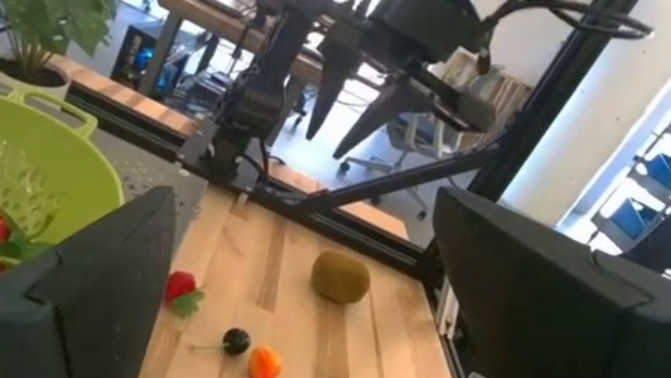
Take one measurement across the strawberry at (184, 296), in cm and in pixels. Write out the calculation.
Real span ≈ 4.2 cm
Opposite edges: (184, 272), (184, 317)
Span in the image = 317 - 272 = 45 px
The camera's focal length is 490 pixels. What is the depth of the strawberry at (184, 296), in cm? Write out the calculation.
Depth = focal length × real span / span in the image = 490 × 4.2 / 45 = 45.7 cm
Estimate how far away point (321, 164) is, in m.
3.092
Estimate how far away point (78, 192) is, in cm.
25.9
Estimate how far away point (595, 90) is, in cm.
361.5
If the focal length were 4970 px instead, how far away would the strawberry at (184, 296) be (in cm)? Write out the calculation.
Depth = focal length × real span / span in the image = 4970 × 4.2 / 45 = 463.9 cm
